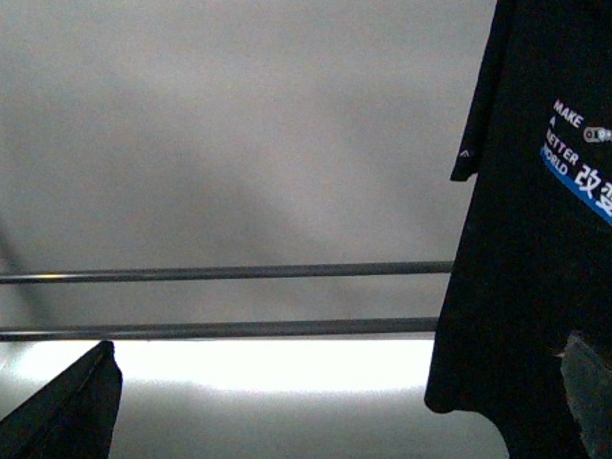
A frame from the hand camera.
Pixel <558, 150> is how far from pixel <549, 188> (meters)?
Around 0.053 meters.

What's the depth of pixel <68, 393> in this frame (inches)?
I'd say 3.2 inches.

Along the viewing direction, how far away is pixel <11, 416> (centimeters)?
The camera is 7.7 centimeters from pixel <11, 416>.

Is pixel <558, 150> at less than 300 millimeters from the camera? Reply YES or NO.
NO

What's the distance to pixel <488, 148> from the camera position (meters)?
Looks like 0.731 meters.

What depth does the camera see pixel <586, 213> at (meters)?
0.589 meters, roughly.

